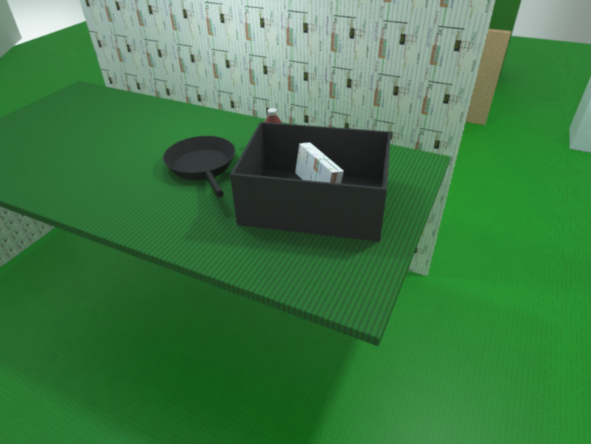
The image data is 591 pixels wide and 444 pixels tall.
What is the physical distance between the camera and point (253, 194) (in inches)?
45.41

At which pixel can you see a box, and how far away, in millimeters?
(316, 166), 1195 millimeters

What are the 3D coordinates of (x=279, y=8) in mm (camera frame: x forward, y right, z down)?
(1617, -59, -789)

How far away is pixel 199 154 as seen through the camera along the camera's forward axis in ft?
5.035

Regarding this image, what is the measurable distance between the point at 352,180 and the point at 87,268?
1.476 metres

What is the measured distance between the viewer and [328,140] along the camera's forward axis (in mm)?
1339

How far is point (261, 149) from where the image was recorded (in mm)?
1374

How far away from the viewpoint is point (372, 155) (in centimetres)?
134.0

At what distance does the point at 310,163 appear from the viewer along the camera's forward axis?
4.009 ft

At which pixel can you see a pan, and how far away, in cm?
(200, 159), 150.8 cm

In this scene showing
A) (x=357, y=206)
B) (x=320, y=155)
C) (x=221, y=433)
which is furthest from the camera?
(x=221, y=433)

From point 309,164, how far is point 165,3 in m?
1.115

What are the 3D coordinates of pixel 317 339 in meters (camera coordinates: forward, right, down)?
(1.809, 0.090, 0.485)

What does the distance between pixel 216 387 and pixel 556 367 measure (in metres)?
1.311

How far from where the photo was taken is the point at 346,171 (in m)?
1.396

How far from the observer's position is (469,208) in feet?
8.078

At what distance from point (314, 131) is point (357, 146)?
0.141 m

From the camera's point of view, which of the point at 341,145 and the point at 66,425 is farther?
the point at 66,425

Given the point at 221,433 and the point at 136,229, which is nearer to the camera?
the point at 136,229
